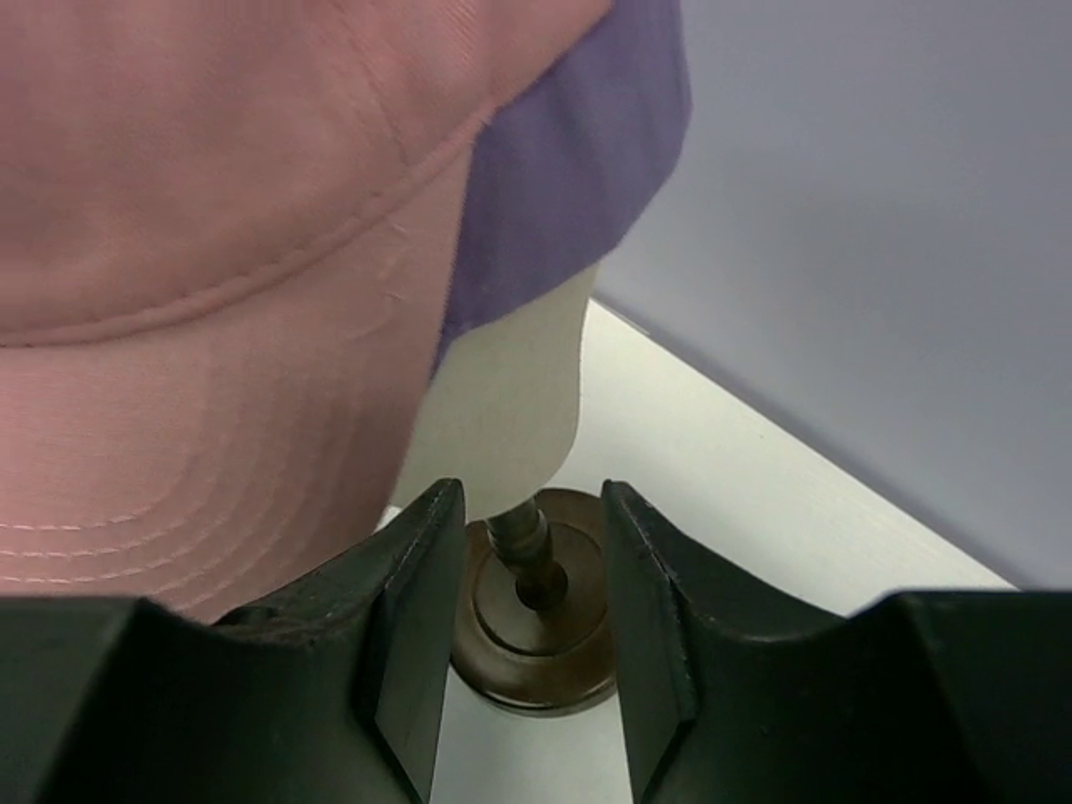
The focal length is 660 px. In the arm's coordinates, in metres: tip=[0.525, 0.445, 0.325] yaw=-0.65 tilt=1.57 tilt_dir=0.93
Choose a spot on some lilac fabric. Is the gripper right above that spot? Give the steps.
Lilac fabric: at (575, 158)
Spot straight below the gripper: (625, 768)
Error right in the picture ≈ 0.022 m (measured in the arm's xy plane; from this camera angle, the point appears left of the landing spot)
Error up in the picture ≈ 0.046 m
Picture right, in the arm's axes = (cos(yaw), sin(yaw)) = (cos(-0.65), sin(-0.65)) = (0.796, -0.605)
Picture up, in the arm's axes = (-sin(yaw), cos(yaw)) = (0.605, 0.796)
Move = error right × picture right + error up × picture up = 0.022 × (0.796, -0.605) + 0.046 × (0.605, 0.796) = (0.045, 0.023) m
Target = tip + move = (0.525, 0.445) + (0.045, 0.023) = (0.570, 0.468) m
Length of the move = √(0.045² + 0.023²) = 0.051 m
Lined up (within 0.02 m)? 0.051 ≥ 0.02, so no
